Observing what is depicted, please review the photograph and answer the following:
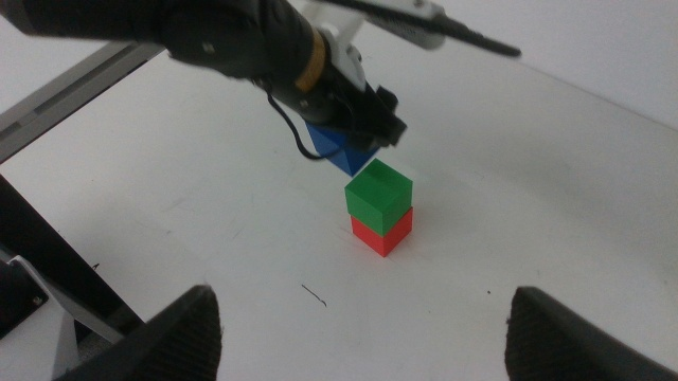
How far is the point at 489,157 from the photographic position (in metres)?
0.610

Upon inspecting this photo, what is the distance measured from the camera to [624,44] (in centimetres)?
58.8

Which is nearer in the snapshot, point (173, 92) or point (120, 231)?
point (120, 231)

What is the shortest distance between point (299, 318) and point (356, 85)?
0.272 meters

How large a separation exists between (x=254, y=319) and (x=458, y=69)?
460mm

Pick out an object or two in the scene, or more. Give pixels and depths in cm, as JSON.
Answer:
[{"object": "blue cube", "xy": [341, 149], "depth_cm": 40.8}]

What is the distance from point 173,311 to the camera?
0.099 m

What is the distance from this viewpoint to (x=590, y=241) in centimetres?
52.9

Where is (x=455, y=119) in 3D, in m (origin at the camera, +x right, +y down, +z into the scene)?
(0.168, -0.101, 0.653)

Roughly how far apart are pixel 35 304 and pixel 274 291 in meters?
0.270

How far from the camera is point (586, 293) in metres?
0.496

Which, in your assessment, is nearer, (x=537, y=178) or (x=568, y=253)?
(x=568, y=253)

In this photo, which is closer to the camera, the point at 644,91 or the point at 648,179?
the point at 648,179

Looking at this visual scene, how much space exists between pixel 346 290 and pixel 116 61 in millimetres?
599

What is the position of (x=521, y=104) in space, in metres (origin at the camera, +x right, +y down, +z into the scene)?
(0.259, -0.121, 0.656)

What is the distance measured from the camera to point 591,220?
544 millimetres

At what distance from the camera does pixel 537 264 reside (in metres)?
0.520

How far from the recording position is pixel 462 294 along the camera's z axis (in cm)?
50.7
